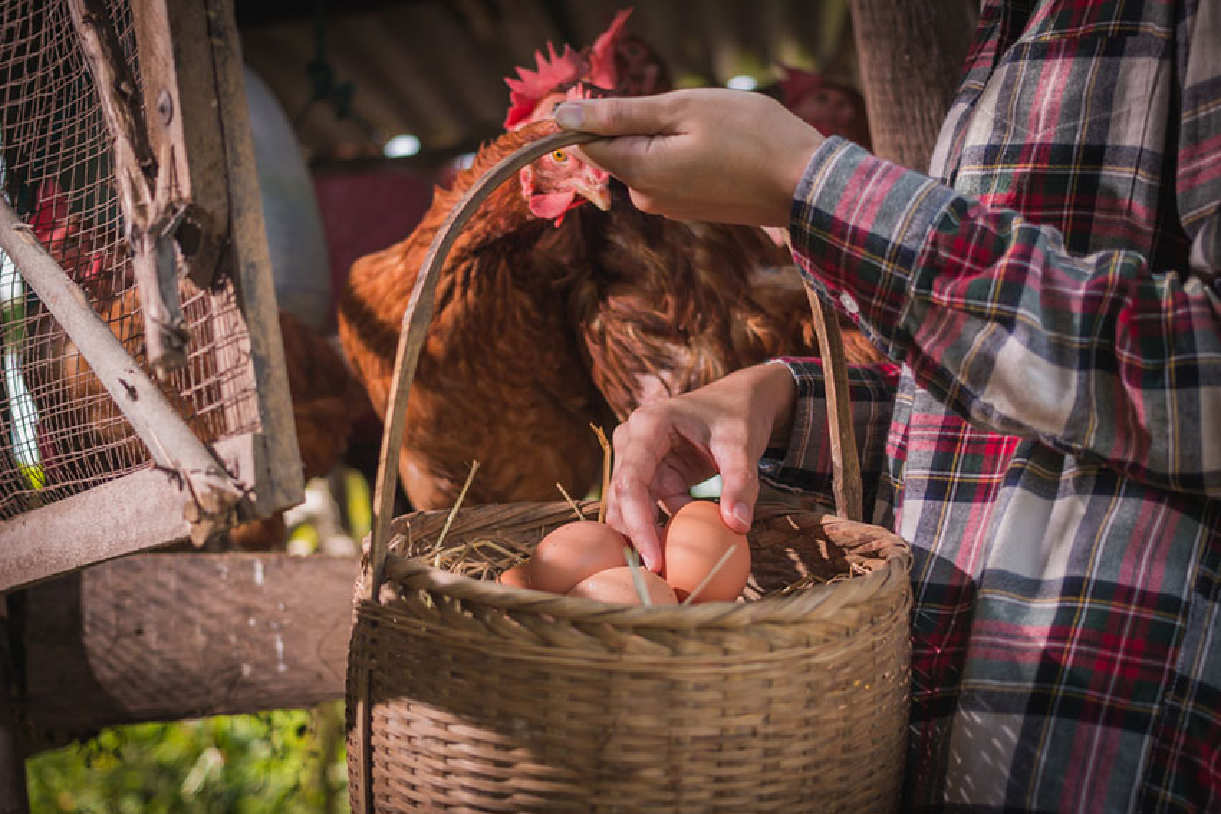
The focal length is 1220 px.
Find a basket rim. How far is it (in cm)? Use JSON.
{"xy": [664, 613], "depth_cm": 53.2}
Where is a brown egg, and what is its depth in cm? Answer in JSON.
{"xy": [624, 587], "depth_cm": 65.3}
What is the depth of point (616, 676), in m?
0.54
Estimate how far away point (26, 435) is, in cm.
82.5
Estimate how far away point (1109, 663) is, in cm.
59.5
